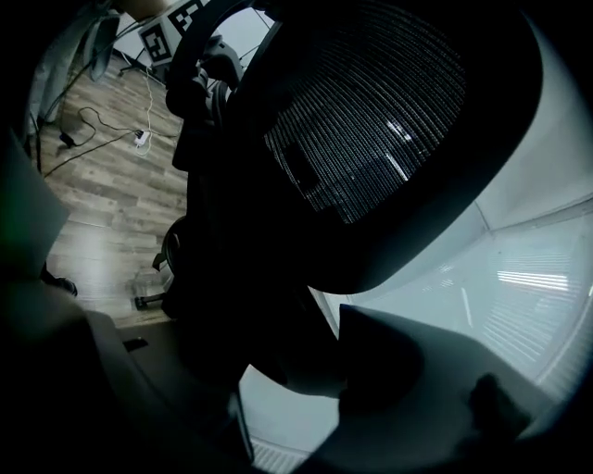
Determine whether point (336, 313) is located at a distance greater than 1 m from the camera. No
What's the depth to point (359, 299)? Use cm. Point (359, 299) sits 119.9 cm from the camera.
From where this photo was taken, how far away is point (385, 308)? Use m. Point (385, 308) appears at a camera distance of 1.017 m.
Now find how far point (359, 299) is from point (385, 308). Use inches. The segment joining point (385, 308) and point (359, 299) has a length of 10.2 in.
